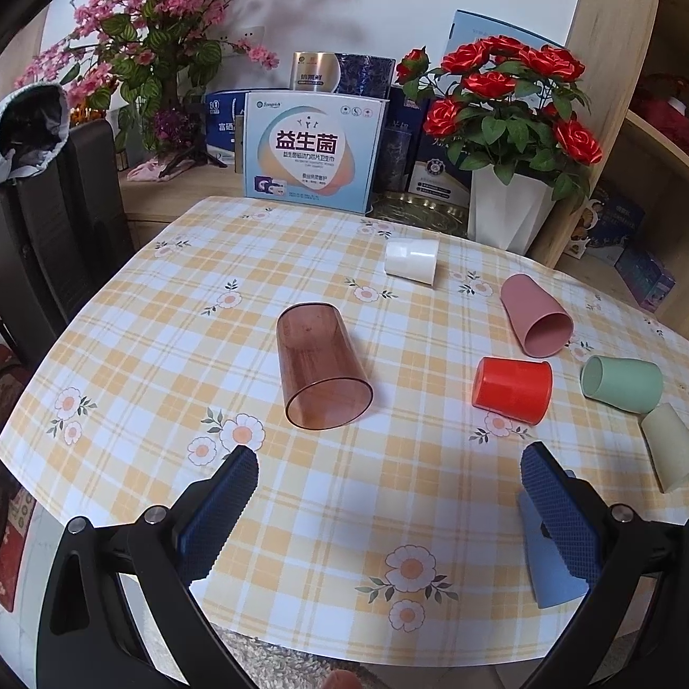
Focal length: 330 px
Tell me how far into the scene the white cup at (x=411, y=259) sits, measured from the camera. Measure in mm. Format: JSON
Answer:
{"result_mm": 407}
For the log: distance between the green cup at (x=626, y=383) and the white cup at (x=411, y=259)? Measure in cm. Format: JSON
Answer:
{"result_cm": 32.0}
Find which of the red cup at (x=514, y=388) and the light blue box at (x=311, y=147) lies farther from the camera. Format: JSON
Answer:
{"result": "light blue box"}
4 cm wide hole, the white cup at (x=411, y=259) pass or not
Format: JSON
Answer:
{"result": false}
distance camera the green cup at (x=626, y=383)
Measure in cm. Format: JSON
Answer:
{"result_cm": 32.4}
